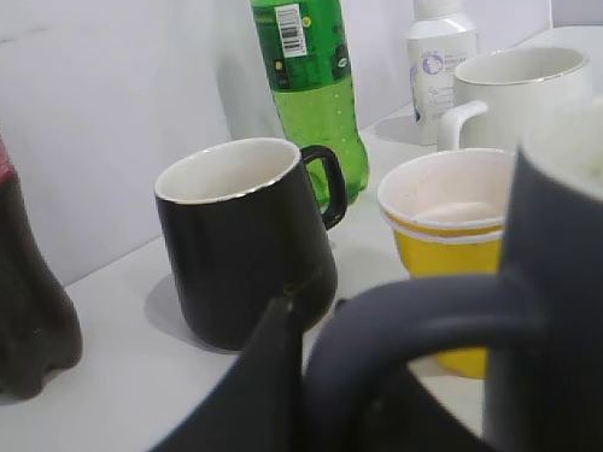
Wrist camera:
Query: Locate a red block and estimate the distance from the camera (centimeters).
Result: I can't see the red block here.
